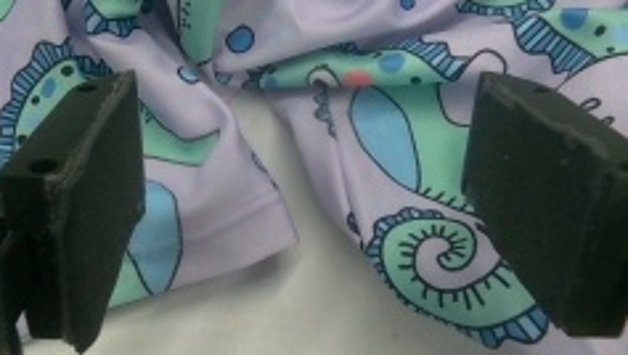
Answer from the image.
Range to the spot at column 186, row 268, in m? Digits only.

0.138

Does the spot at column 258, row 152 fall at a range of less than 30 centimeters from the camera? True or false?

true

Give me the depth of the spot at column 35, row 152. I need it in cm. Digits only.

7.7

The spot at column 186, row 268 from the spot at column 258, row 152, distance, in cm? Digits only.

4.1

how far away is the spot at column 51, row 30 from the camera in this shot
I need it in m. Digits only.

0.148

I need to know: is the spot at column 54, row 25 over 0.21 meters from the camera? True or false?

false

